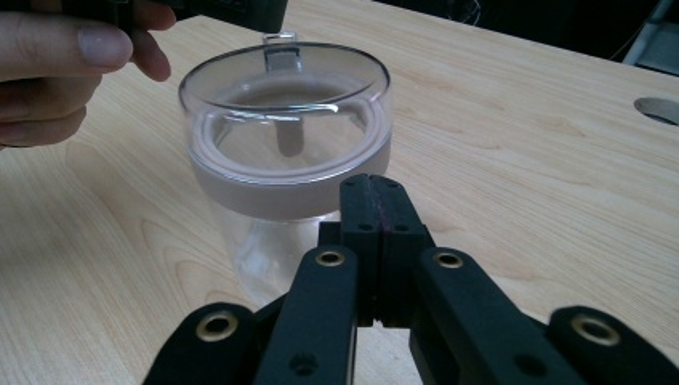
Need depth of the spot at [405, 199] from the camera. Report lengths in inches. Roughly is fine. ~4in
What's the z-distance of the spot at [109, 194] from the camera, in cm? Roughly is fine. ~24cm
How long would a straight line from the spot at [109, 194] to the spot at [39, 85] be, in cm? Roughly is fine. ~10cm
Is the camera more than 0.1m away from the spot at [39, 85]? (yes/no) yes
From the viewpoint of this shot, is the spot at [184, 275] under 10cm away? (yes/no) no
